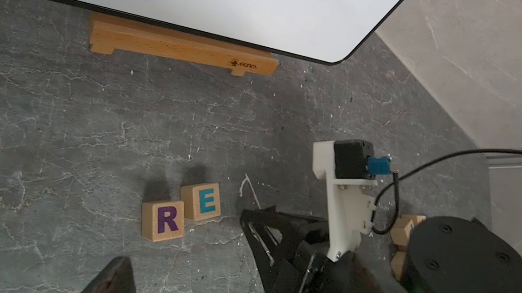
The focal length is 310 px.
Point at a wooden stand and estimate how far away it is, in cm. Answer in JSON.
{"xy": [183, 45], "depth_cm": 27.9}
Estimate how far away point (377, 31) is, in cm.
61.7
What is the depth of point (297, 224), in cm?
25.9
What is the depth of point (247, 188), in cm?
35.9
